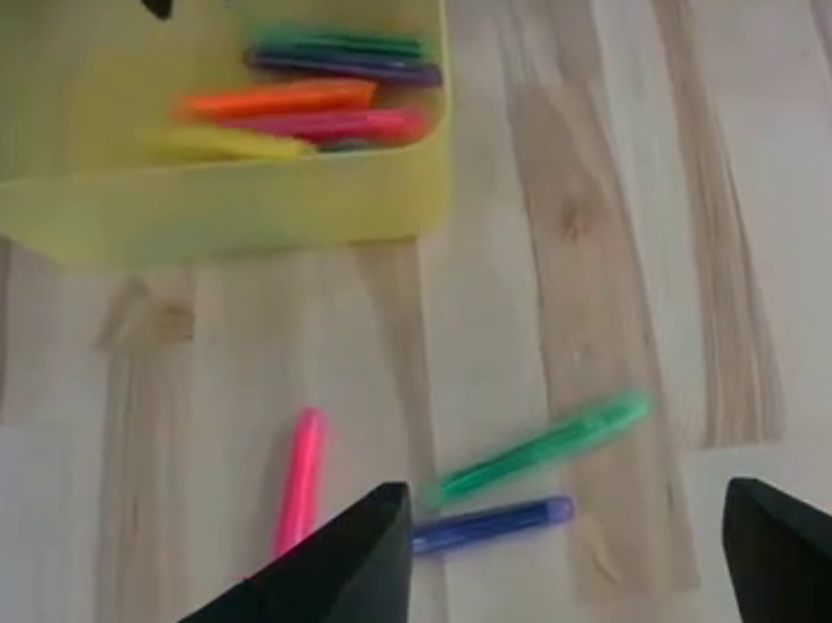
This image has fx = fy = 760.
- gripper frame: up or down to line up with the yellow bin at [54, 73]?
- Up.
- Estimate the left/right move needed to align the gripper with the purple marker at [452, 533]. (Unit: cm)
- 3.1 cm left.
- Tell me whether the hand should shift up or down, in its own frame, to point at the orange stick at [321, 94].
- Up.
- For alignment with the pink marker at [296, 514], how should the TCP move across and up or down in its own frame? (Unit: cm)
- 8.7 cm left, then 7.9 cm down.
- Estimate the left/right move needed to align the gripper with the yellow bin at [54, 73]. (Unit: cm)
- 20.6 cm left.
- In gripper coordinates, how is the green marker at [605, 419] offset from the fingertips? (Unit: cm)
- 2.4 cm right, then 5.0 cm down, then 16.0 cm forward.
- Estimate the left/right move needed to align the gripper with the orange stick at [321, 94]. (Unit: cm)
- 9.1 cm left.
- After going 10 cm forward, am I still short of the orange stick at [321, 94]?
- Yes.
